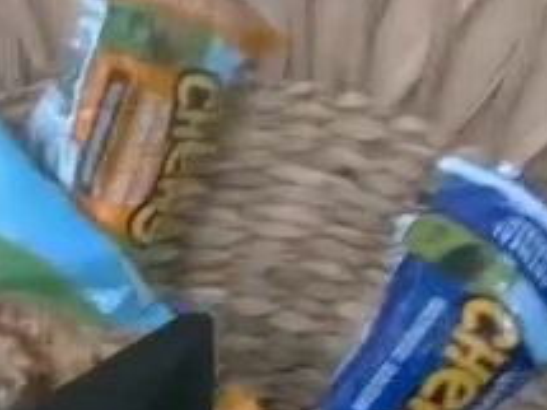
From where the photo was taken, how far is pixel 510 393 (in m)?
0.137

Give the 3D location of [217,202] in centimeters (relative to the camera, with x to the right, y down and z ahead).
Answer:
(-1.1, 0.0, 16.9)

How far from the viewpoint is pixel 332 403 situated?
0.437ft

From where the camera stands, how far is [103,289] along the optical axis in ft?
0.493

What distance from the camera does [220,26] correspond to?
15.7cm

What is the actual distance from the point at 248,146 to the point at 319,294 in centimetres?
3.3

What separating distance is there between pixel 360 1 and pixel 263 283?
0.198 feet

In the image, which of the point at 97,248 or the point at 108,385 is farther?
the point at 97,248

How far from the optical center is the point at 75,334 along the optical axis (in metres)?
0.146

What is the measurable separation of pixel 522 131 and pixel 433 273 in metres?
0.040

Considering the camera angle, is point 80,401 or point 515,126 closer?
point 80,401

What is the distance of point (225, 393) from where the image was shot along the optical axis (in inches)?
5.88

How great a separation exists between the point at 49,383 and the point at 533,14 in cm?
11.3

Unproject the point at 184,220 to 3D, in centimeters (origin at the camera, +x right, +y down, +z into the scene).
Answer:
(-1.7, 0.3, 16.6)

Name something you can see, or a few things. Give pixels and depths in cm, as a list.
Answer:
- blue-wrapped bar [469,347]: 13.1 cm

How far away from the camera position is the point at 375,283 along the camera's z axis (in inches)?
6.32

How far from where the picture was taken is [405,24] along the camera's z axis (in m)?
0.163

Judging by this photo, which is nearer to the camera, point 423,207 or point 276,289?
point 423,207
